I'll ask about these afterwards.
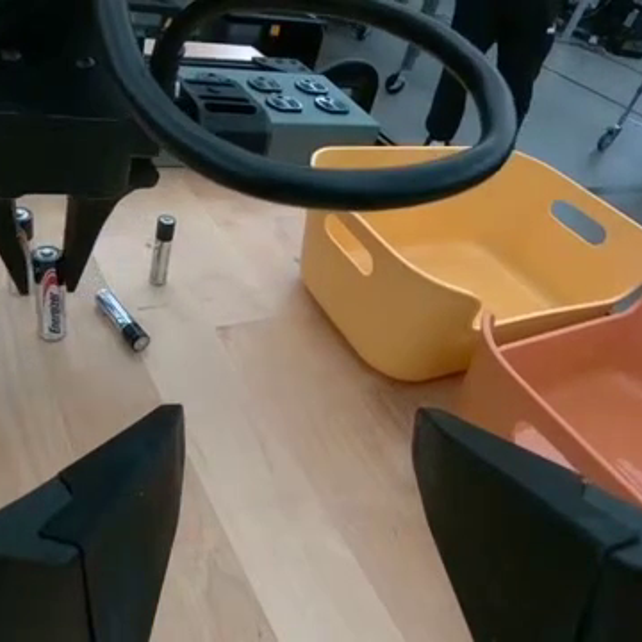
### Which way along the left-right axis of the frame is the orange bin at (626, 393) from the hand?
right

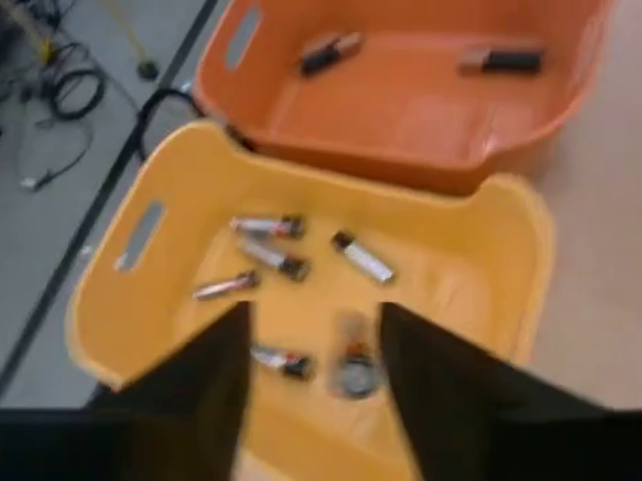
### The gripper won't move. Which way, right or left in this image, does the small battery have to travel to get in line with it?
left

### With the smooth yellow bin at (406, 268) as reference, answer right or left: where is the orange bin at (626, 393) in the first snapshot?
right

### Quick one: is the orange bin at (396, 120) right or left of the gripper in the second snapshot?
right

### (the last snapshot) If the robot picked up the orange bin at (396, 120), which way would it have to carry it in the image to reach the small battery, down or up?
down

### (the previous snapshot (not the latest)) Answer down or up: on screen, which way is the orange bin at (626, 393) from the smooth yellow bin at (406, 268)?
down

